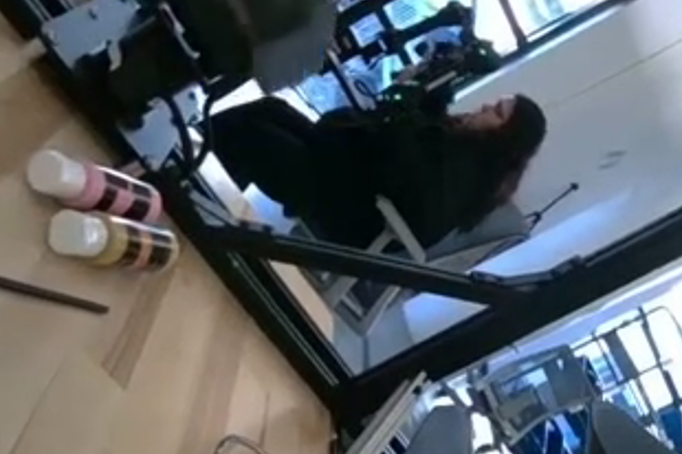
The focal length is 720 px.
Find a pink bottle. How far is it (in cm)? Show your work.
Location: (86, 186)
Edges: (27, 167), (161, 212)
Size in the image = √((161 - 27)² + (212 - 167)²) = 141 px
Physical size ≈ 9.8 cm
Depth = focal length · physical size / size in the image = 720 · 9.8 / 141 = 50.0 cm
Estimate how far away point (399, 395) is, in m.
0.724
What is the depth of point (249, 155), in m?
2.223
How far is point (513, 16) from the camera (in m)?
4.306
